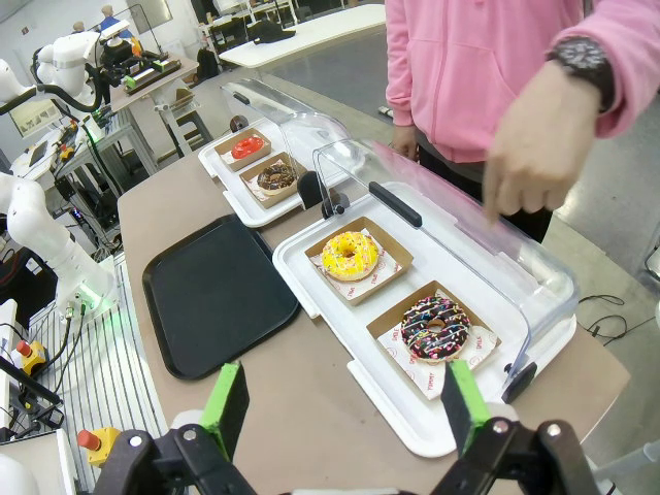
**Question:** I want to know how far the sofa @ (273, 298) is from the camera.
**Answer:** No sofa in view, so I can't say.

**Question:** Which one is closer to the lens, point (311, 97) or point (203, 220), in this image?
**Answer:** Point (203, 220).

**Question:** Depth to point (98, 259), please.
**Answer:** 222.3 cm.

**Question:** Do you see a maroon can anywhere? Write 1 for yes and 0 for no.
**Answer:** 0

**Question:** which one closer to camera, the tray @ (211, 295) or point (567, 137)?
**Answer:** Point (567, 137).

